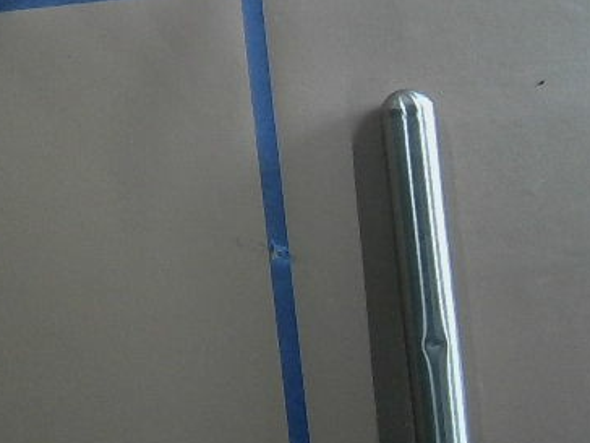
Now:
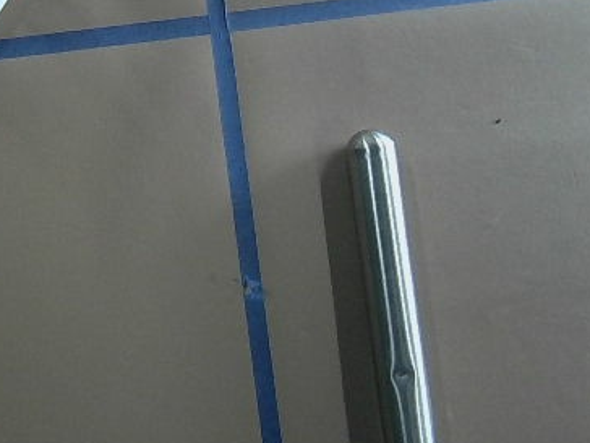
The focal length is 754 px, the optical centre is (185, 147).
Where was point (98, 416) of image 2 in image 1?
[117, 381]
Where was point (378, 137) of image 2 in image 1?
[415, 97]
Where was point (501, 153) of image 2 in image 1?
[544, 116]
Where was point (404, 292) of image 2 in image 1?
[438, 260]
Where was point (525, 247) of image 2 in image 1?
[566, 215]
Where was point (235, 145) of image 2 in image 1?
[264, 103]
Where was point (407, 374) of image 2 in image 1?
[439, 344]
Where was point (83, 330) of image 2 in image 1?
[103, 293]
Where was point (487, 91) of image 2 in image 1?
[531, 50]
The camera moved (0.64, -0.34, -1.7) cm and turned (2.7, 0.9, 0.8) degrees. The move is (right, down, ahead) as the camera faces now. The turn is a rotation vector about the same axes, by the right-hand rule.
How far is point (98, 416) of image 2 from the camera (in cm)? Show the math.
Same point in image 1: (117, 381)
Lens distortion: small
Corrected for the turn = (117, 381) rotated by (-2.7, -0.9, -0.8) degrees = (107, 422)
Disparity in x = 107 - 98 = 9 px, too small to triangulate
Depth: about 37.3 cm
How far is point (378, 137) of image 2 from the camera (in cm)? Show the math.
Same point in image 1: (415, 97)
Lens distortion: small
Corrected for the turn = (415, 97) rotated by (-2.7, -0.9, -0.8) degrees = (401, 130)
Disparity in x = 401 - 378 = 23 px
Pixels from centre = 401 - 185 = 216 px
Depth = (focal length * move right - pixels from centre * move ahead) / disparity = (754 * 0.64 - 216 * (-1.7)) / 23 = (482.56 - (-367.2)) / 23 = 849.76 / 23 = 36.9 cm
